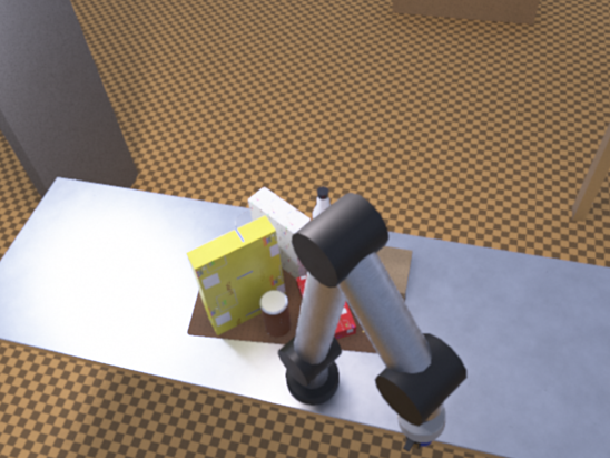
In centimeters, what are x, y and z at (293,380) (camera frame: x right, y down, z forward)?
(-2.7, 35.0, 140.6)

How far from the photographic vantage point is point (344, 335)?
1500 millimetres

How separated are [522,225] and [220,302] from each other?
179.7 cm

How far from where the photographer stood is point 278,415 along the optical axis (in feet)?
7.505

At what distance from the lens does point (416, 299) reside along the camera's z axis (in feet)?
5.121

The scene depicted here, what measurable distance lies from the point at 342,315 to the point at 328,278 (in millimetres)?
664

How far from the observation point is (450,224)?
110.05 inches

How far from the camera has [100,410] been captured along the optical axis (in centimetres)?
233.6

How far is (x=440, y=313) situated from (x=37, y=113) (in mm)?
1655

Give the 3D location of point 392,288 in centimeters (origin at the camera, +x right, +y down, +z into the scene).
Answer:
(12.7, 8.6, 88.6)

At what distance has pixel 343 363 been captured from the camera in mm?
1462

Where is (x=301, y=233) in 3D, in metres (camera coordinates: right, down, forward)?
(-0.005, 0.006, 0.841)

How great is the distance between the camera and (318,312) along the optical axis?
103.4 centimetres

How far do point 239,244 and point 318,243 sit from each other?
1.741 ft

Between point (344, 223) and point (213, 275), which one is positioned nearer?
point (344, 223)

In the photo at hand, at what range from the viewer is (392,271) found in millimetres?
1576

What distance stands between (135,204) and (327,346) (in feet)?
2.886

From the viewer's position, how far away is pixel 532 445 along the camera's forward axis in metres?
1.323

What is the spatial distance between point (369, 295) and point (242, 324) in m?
0.736
